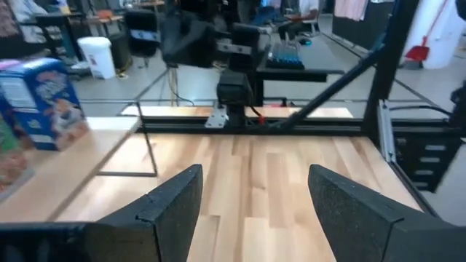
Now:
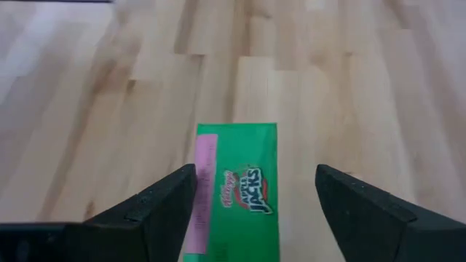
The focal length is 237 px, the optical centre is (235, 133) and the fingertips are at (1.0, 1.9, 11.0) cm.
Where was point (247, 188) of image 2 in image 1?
out of view
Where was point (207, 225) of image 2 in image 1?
out of view
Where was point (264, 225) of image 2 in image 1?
out of view
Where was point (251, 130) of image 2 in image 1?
out of view
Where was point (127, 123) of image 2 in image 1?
out of view
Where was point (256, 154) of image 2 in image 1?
out of view
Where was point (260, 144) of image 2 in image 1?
out of view
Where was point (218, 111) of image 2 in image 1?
[230, 258]
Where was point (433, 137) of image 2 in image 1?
out of view
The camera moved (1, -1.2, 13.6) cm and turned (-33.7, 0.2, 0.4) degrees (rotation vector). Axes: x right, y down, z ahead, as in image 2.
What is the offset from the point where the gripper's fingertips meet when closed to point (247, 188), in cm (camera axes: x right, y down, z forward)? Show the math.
In image 1: out of view, so can't triangulate
Estimated depth ≈ 10.6 cm
Right of the camera = (x - centre x) * depth / focal length = (247 - 235) * 10.6 / 237 = 0.5 cm
Down from the camera = (y - centre y) * depth / focal length = (188 - 133) * 10.6 / 237 = 2.5 cm
From the fingertips = (right, down, depth) - fingertips = (0.5, 2.5, 10.6) - (1.0, 1.9, 11.0) = (-0.5, 0.6, -0.4) cm
If I closed now, would that point be between the fingertips? yes
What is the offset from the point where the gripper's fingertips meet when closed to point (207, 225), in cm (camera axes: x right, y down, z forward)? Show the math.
In image 1: out of view, so can't triangulate
Estimated depth ≈ 10.1 cm
Right of the camera = (x - centre x) * depth / focal length = (207 - 235) * 10.1 / 237 = -1.2 cm
Down from the camera = (y - centre y) * depth / focal length = (225 - 133) * 10.1 / 237 = 3.9 cm
From the fingertips = (right, down, depth) - fingertips = (-1.2, 3.9, 10.1) - (1.0, 1.9, 11.0) = (-2.2, 2.0, -0.9) cm
If I closed now, would that point be between the fingertips? maybe
